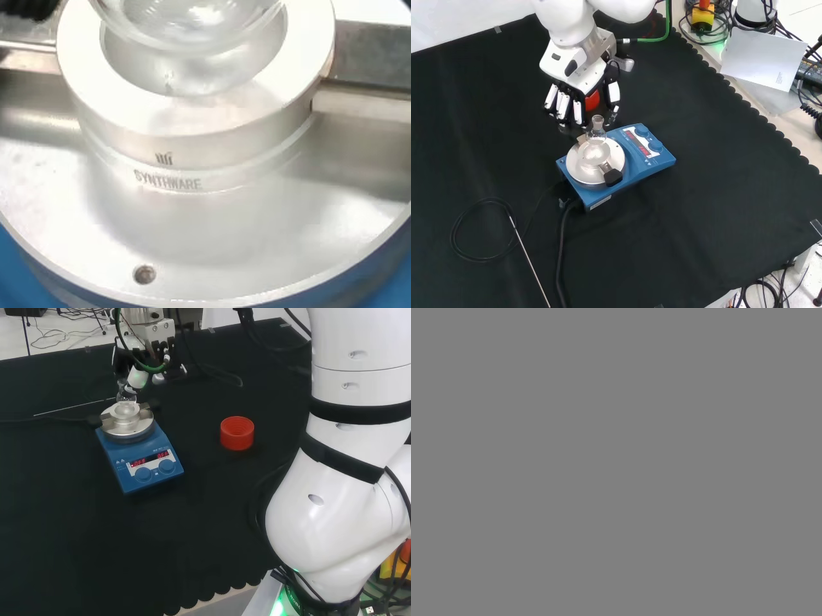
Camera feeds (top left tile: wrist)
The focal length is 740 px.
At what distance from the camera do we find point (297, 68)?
0.634 ft

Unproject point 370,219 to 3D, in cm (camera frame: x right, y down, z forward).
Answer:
(4.3, 1.7, 19.9)

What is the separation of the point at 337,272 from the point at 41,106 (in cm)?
10.1

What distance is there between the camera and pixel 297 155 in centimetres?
20.9

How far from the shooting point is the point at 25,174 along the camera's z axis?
0.213 meters

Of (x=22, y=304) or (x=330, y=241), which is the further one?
(x=22, y=304)

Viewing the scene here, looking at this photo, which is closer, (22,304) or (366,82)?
(366,82)

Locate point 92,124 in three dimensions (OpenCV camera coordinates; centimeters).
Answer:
(-3.1, -0.8, 20.0)

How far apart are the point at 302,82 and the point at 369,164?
3.4 centimetres

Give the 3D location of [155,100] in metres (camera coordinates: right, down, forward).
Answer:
(-0.013, -0.014, 0.192)

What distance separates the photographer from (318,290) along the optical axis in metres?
0.193

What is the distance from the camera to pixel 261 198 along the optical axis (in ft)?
0.668

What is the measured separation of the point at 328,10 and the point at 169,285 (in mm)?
86

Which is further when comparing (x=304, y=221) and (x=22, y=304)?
(x=22, y=304)

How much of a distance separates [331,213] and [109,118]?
2.54 inches

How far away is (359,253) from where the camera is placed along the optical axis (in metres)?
0.194

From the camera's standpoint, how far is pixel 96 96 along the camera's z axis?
19.4cm

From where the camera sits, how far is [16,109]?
22.6cm

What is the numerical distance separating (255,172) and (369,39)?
4.8cm

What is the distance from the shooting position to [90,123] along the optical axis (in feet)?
0.662
